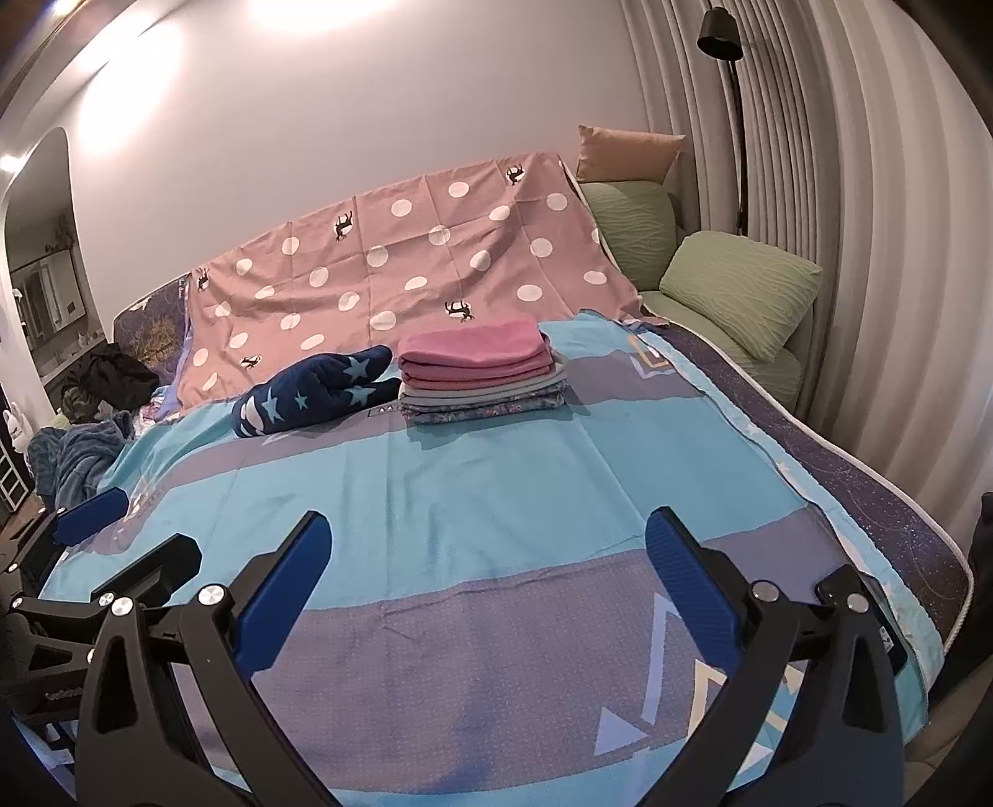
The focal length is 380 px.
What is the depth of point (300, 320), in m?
1.033
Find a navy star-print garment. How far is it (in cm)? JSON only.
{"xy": [322, 388], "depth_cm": 53.3}
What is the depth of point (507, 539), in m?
0.321
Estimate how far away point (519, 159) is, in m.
1.149
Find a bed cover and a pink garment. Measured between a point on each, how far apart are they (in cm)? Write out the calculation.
Bed cover: pixel (488, 642), depth: about 23.7 cm
Pink garment: pixel (504, 342), depth: about 50.7 cm
Offset in the image plane: about 25.5 cm
Depth offset = 50.7 - 23.7 = 27.0 cm
Distance = sqrt(offset in the image plane^2 + depth offset^2) = sqrt(25.5^2 + 27.0^2) = 37.1 cm
